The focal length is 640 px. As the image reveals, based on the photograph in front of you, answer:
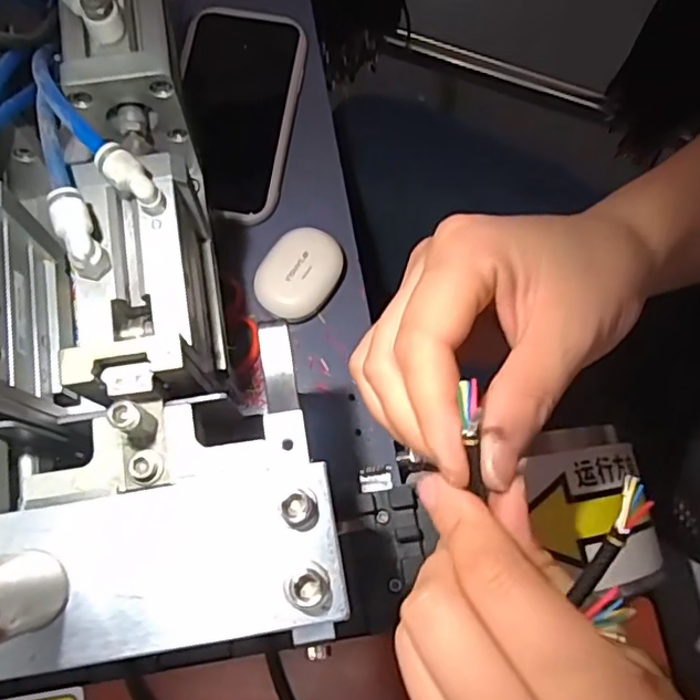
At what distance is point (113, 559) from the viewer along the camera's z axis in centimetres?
16.3

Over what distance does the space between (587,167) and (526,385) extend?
787mm

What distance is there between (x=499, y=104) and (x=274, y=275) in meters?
0.637

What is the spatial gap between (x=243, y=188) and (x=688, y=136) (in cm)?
58.8

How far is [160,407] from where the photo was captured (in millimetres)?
222

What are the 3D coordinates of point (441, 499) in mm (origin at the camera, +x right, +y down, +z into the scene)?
(26, 43, 185)

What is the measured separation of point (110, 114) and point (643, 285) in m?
0.229

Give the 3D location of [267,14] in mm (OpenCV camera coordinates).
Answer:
(-58, -232, 444)

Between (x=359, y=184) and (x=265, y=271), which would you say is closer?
(x=265, y=271)

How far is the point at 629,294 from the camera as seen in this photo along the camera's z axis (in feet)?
0.688

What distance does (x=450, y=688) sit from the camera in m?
0.153

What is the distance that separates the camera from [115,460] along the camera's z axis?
21.6 cm

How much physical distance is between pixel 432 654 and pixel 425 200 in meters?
0.414

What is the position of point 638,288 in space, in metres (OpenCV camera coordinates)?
(0.093, -0.020, 0.213)

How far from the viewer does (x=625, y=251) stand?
21.4 centimetres

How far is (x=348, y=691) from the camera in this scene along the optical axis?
0.744 ft

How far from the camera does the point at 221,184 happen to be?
0.696 metres

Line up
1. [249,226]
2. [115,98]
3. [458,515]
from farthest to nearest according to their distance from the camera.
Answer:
[249,226]
[115,98]
[458,515]

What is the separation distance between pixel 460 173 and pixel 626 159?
454mm

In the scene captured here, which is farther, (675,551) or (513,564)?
(675,551)

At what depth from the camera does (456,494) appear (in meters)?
0.182

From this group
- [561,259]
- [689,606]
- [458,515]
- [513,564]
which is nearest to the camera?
[513,564]

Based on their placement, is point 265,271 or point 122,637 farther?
point 265,271
